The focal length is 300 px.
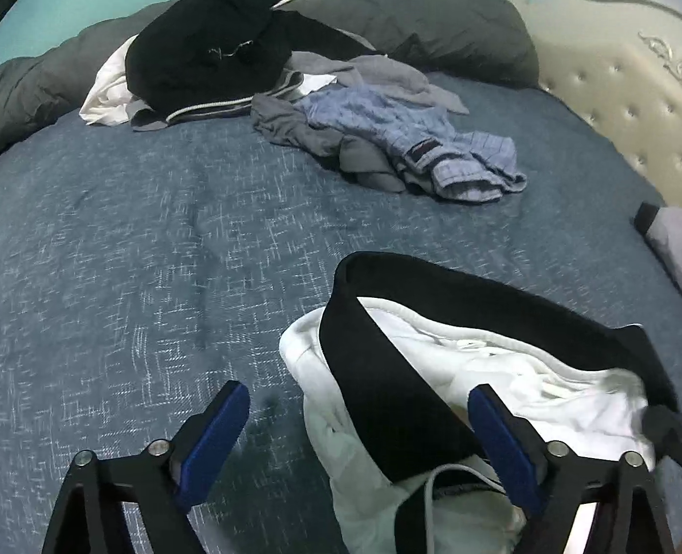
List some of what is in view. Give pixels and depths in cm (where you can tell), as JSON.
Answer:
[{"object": "blue woven bedspread", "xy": [159, 258], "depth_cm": 20.3}, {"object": "broad black band", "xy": [398, 410]}]

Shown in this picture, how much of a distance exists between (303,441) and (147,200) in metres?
0.253

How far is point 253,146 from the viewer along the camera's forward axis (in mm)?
310

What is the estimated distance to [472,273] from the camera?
220 millimetres

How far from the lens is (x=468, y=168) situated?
0.273 metres

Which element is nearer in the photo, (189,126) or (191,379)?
(191,379)

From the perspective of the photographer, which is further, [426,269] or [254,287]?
[254,287]

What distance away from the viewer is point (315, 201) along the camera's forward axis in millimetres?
255

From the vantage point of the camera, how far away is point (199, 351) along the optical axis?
0.543ft

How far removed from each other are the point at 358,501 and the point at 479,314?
0.395 ft

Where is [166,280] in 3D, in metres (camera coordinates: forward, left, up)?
(0.192, 0.125, -0.001)

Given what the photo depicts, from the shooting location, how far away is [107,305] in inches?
6.83

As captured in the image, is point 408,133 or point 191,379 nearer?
point 191,379

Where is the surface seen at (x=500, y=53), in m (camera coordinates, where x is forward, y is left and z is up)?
(0.564, -0.411, 0.613)

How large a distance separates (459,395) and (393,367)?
45mm

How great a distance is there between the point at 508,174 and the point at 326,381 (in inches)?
11.72

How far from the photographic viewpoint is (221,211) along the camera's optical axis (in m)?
0.239

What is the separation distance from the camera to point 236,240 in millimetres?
221
